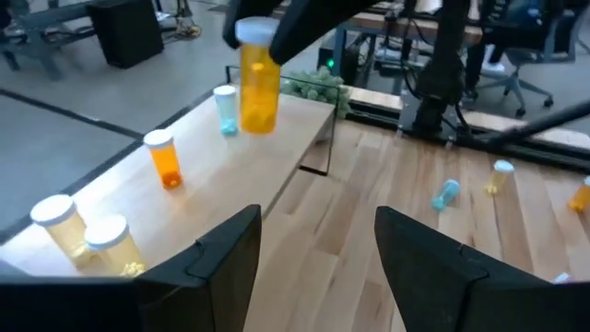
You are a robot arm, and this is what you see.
Q: Project the fingertip-to-orange-yellow medicine bottle at (254, 28) vector onto the approach axis: how long is it, in centimetres?
A: 5.7 centimeters
Q: Before grasping the orange-yellow medicine bottle at (254, 28), should you move the gripper right? Write 1 for yes and 0 for no.
A: 0
Q: sideways offset the white cap at (52, 211) vs gripper
Report lengths in centimetres.
A: 19.0 centimeters to the left
Q: Advance the TCP 20 centimeters along its approach direction: would it remain short of the white cap at (52, 211)? Write 1 for yes and 0 for no.
A: 0
